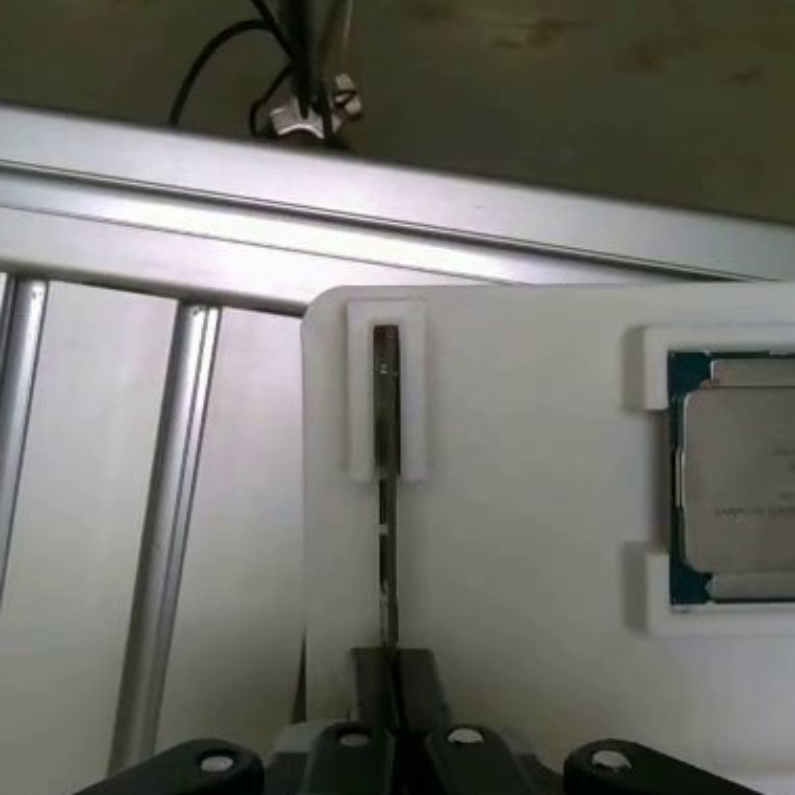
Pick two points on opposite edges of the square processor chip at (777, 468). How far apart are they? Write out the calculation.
Physical span ≈ 5.1 cm
Edges: (776, 354), (780, 601)
Apparent span = √((780 − 776)² + (601 − 354)²) = 247 px
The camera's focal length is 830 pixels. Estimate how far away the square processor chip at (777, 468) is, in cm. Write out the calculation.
Distance = focal length × physical span / apparent span = 830 × 5.1 / 247 = 17.1 cm
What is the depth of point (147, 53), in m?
1.050
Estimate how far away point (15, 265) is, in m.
0.188
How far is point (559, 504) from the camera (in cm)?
18.0
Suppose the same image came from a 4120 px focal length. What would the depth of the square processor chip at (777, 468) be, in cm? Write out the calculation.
Distance = focal length × physical span / apparent span = 4120 × 5.1 / 247 = 85.1 cm
